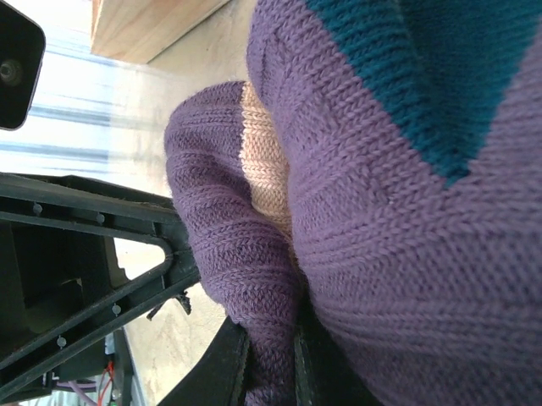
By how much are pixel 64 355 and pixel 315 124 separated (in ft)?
0.326

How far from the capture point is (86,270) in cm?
11.8

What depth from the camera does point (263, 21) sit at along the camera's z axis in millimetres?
63

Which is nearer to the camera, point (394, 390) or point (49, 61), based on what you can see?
point (394, 390)

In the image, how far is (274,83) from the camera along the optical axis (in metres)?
0.068

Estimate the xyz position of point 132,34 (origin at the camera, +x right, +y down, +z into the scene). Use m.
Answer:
(-0.094, -0.115, 0.228)

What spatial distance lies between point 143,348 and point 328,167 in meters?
0.313

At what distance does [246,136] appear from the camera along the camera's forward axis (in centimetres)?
8.3

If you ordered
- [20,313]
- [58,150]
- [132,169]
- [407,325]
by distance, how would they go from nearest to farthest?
[407,325] → [20,313] → [132,169] → [58,150]

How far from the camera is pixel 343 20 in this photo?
0.055 metres

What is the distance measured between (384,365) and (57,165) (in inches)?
27.31

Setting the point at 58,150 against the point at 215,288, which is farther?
the point at 58,150

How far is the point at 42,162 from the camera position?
0.601 metres

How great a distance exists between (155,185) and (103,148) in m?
0.445

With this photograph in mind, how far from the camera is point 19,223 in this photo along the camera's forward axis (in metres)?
0.104

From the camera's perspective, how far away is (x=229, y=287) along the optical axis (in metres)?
0.074

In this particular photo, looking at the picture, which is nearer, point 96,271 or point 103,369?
point 96,271

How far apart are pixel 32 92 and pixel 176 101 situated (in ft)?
0.351

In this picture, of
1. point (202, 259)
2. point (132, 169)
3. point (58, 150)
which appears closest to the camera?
point (202, 259)

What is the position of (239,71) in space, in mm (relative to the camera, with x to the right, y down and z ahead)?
(-13, -58, 148)

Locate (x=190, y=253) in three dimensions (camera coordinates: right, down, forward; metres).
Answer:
(-0.023, 0.015, 0.096)

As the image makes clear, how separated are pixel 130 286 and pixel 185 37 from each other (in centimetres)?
18.2

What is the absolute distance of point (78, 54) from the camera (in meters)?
0.600
